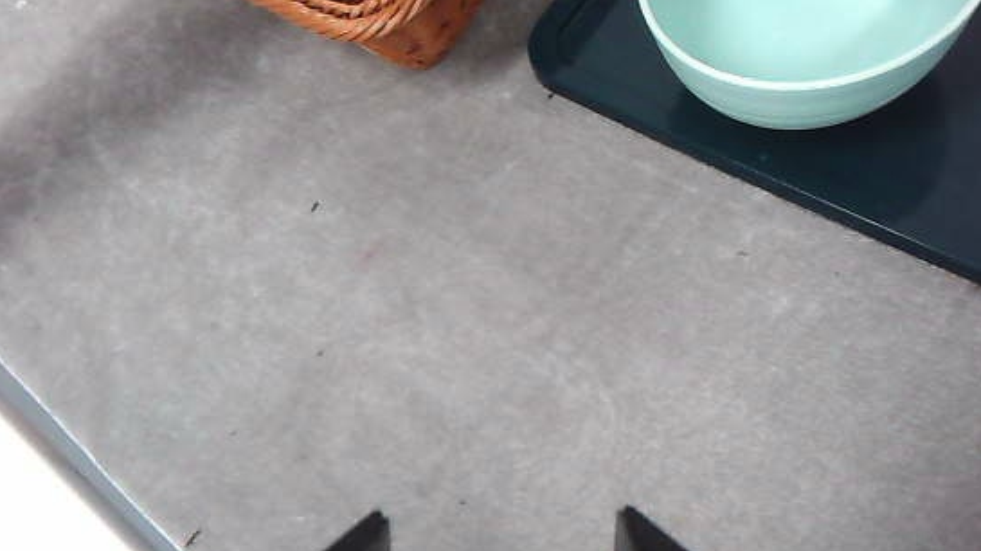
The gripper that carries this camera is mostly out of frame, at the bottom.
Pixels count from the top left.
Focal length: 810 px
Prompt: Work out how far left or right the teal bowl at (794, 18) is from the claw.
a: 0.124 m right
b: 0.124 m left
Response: a

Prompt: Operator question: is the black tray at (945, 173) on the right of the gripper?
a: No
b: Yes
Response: b

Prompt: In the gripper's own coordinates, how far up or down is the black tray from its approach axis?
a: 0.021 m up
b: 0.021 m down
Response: a

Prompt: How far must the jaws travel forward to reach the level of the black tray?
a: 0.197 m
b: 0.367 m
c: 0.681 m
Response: a

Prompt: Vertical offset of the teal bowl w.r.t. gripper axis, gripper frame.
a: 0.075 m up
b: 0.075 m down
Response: a

